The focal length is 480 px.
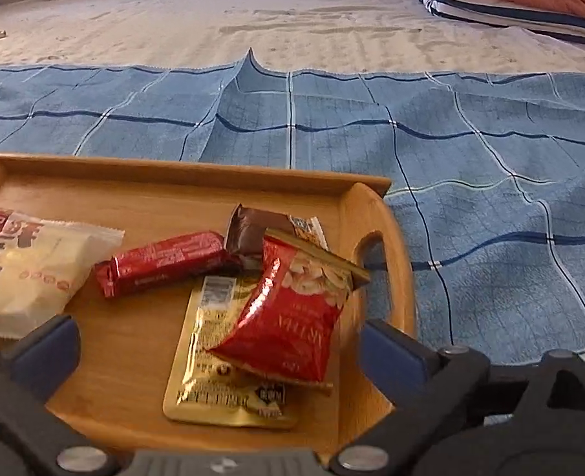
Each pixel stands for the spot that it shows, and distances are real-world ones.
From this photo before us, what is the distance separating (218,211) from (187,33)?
2.084 feet

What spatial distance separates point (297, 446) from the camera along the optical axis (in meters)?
0.209

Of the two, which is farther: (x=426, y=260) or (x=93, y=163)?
(x=93, y=163)

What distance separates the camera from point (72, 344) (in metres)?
0.117

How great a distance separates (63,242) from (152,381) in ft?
0.352

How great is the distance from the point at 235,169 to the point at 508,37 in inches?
34.78

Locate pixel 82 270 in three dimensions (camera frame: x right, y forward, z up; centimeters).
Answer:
(-12.3, 26.5, -2.0)

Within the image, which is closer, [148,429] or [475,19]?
[148,429]

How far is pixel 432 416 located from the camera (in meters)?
0.072

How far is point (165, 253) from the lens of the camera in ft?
0.938

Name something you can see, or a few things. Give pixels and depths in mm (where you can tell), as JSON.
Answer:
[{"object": "red bar", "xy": [167, 262], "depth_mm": 281}, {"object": "wooden tray", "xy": [160, 181], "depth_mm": 381}, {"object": "blue bedspread", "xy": [522, 213], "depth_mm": 352}, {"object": "white rice-cracker packet", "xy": [18, 278], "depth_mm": 241}, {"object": "brown packet", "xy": [260, 233]}, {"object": "gold sachet", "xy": [209, 362], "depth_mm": 237}]

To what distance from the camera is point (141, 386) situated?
0.229m

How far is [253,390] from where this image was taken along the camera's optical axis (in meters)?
0.227

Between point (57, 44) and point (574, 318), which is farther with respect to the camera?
point (57, 44)

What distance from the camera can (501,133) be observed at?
19.91 inches

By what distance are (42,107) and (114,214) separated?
26.3 cm

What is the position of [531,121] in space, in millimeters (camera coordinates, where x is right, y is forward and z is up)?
(303, 538, 137)

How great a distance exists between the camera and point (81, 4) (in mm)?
1222
